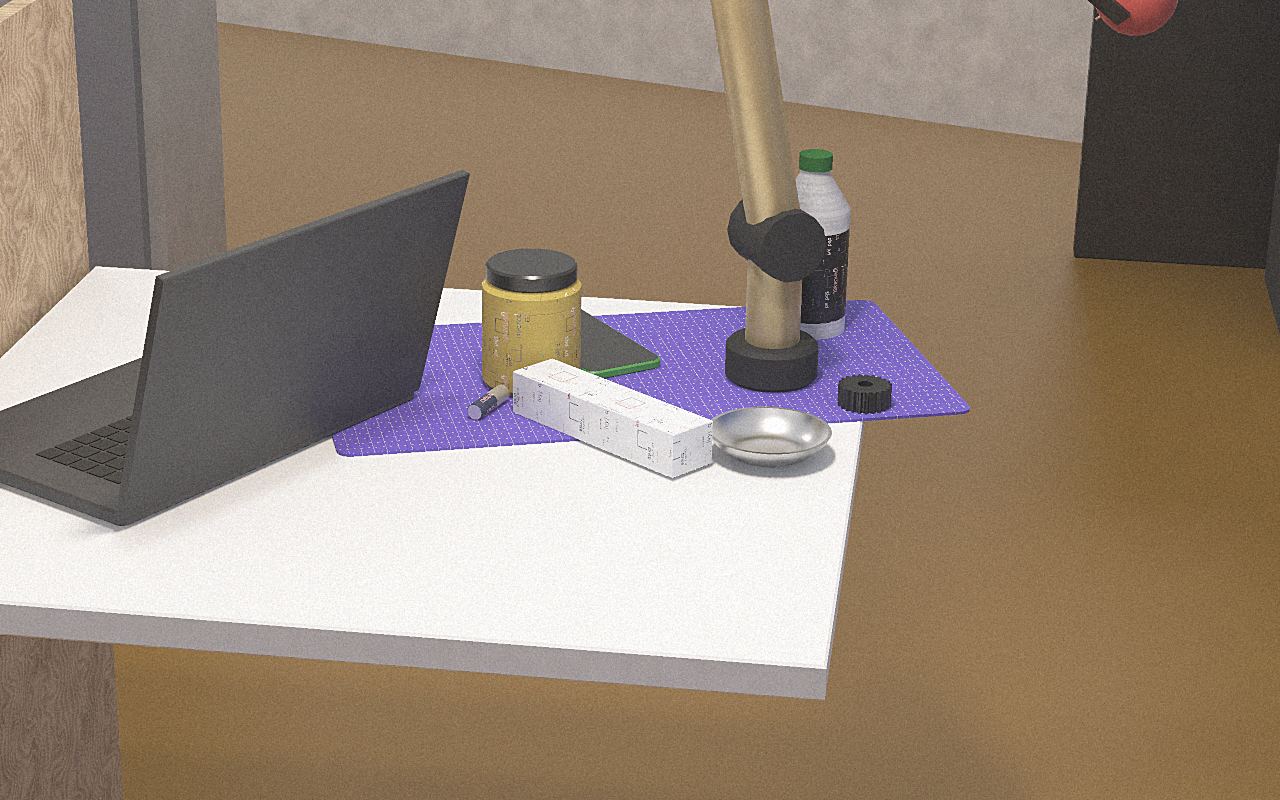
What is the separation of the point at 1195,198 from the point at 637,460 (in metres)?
2.816

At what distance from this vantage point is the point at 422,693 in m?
3.125

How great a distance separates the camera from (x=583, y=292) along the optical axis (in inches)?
177.02

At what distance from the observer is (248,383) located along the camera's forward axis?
6.435 ft

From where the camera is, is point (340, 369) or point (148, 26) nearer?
point (340, 369)

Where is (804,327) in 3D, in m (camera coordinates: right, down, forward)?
(0.148, -0.065, 2.321)

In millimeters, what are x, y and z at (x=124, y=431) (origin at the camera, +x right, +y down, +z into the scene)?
(-412, 25, 2065)

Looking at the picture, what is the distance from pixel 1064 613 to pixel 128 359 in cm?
152.2

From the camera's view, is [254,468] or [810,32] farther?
[810,32]

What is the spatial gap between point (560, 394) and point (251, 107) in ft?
11.875

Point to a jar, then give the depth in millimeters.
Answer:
(529, 312), 2145 millimeters

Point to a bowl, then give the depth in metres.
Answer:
[770,435], 2.106 metres

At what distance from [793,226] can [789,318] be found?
8.6 centimetres

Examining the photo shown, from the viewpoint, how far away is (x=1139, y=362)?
422.5cm

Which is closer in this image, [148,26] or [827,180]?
[827,180]

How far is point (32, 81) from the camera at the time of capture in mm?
2315

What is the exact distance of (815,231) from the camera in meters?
2.163

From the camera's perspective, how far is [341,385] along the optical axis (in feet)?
6.791

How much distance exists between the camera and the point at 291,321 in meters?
1.967
